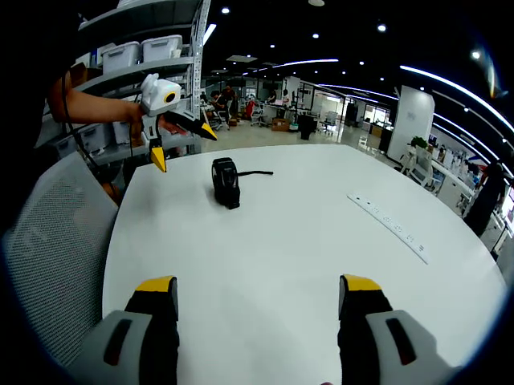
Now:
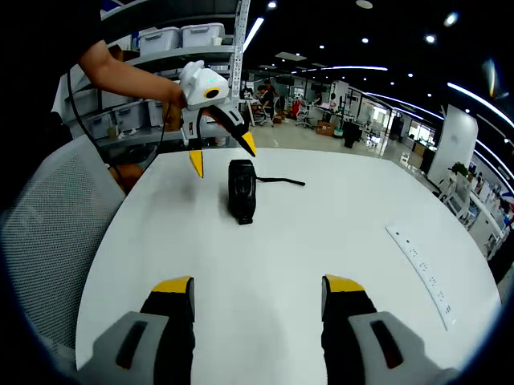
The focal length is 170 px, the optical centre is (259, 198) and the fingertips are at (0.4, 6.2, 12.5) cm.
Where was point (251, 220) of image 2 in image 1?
[238, 203]
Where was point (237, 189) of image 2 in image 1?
[224, 181]
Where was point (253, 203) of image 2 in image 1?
[237, 190]
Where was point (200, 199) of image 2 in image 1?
[190, 197]
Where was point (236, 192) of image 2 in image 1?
[223, 183]
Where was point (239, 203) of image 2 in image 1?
[227, 192]
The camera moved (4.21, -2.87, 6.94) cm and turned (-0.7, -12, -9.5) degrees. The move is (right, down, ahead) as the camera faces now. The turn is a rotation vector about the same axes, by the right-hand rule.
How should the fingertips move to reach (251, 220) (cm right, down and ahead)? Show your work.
Match in image 1: (238, 203)
Lens distortion: small
Without the rotation = (238, 203) rotated by (0.7, 12, 9.5) degrees = (273, 200)
Parallax in x = 273 - 251 = 22 px
Pixels from centre = 273 - 259 = 14 px
Depth = (focal length · move right - pixels from centre · move ahead) / parallax = (170 · 4.21 - 14 · 6.94) / 22 = (715.7 - 97.16) / 22 = 618.54 / 22 = 28.1 cm
Right of the camera = (x - centre x) · depth / focal length = (251 - 259) · 28.1 / 170 = -1.3 cm
Down from the camera = (y - centre y) · depth / focal length = (220 - 198) · 28.1 / 170 = 3.6 cm
From the fingertips = (right, down, depth) - fingertips = (-1.3, 3.6, 28.1) - (0.4, 6.2, 12.5) = (-1.7, -2.6, 15.6) cm
Between the fingers? no
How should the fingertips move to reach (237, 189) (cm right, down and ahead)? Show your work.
Match in image 1: (224, 181)
Lens distortion: small
Without the rotation = (224, 181) rotated by (0.7, 12, 9.5) degrees = (263, 177)
Parallax in x = 263 - 237 = 26 px
Pixels from centre = 263 - 259 = 4 px
Depth = (focal length · move right - pixels from centre · move ahead) / parallax = (170 · 4.21 - 4 · 6.94) / 26 = (715.7 - 27.76) / 26 = 687.94 / 26 = 26.5 cm
Right of the camera = (x - centre x) · depth / focal length = (237 - 259) · 26.5 / 170 = -3.4 cm
Down from the camera = (y - centre y) · depth / focal length = (189 - 198) · 26.5 / 170 = -1.4 cm
From the fingertips = (right, down, depth) - fingertips = (-3.4, -1.4, 26.5) - (0.4, 6.2, 12.5) = (-3.8, -7.6, 14.0) cm
Between the fingers? no
